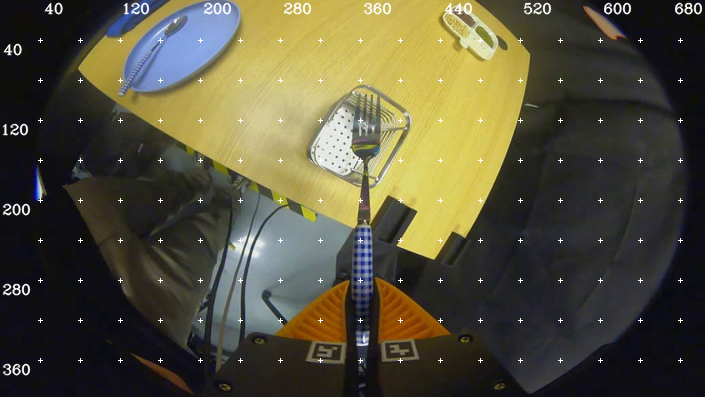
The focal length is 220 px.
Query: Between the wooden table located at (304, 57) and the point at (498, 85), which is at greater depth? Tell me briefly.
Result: Probably the point at (498, 85).
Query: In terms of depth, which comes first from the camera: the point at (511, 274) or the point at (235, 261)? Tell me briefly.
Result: The point at (511, 274).
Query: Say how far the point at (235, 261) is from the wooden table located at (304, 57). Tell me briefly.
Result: ~1217 millimetres
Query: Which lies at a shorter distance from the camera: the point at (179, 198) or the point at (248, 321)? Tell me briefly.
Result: Closer: the point at (179, 198)
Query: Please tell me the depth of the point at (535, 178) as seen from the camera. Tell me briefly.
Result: Approximately 529 millimetres.
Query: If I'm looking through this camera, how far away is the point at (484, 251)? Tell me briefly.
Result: Looks like 656 millimetres.
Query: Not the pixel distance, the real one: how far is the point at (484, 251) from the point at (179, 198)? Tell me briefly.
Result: Best guess: 1085 millimetres.
